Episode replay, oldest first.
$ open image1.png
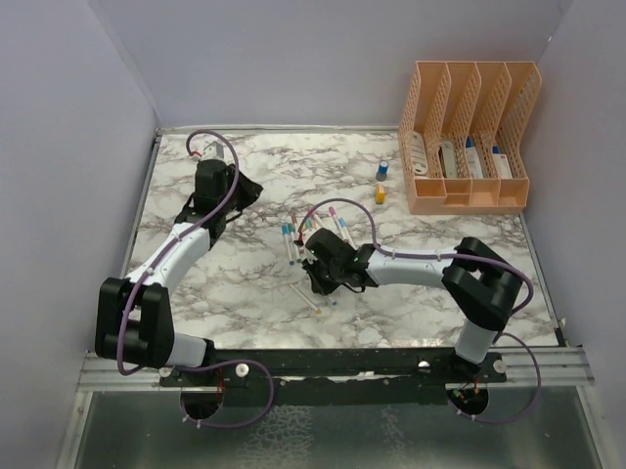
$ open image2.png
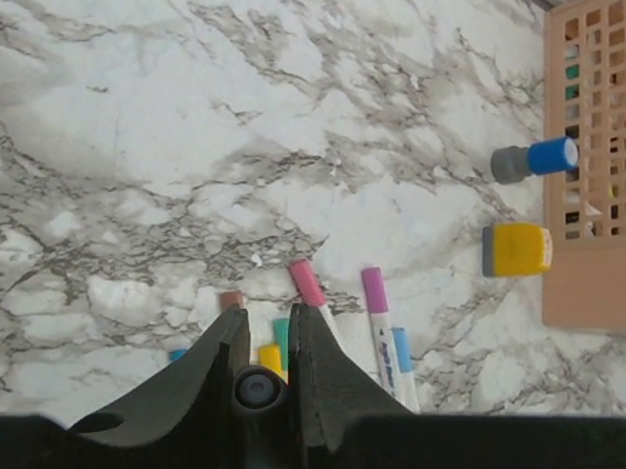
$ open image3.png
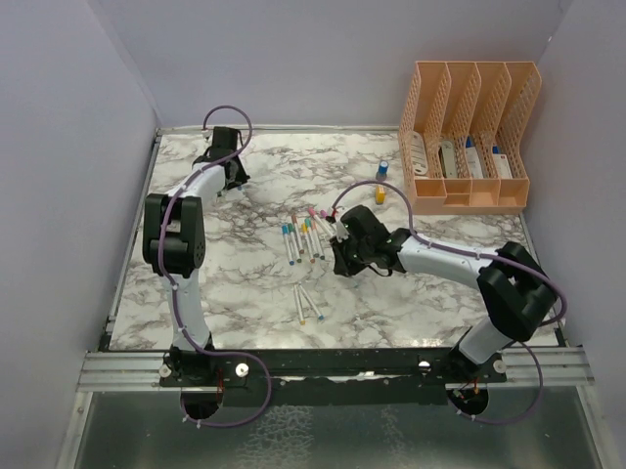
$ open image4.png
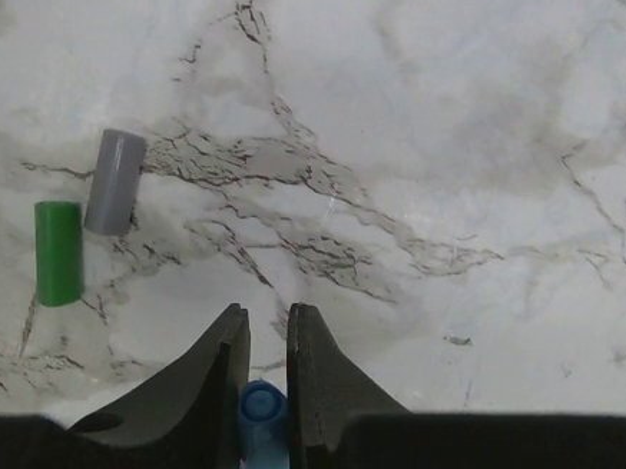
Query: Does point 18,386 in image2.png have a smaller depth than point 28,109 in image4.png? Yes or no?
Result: no
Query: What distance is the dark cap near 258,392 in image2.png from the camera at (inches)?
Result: 4.4
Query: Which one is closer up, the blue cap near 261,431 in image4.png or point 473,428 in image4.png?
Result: point 473,428 in image4.png
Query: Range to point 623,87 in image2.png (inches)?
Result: 20.0
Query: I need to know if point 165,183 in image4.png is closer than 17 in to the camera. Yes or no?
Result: yes
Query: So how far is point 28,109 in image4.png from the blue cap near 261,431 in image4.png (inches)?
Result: 4.6
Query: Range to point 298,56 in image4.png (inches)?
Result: 6.9
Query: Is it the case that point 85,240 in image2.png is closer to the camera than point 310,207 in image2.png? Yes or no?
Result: yes
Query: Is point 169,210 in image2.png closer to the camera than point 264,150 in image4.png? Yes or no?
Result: no
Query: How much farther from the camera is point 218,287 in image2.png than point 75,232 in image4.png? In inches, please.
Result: 5.9
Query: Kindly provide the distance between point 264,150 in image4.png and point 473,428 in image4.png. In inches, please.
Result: 5.9
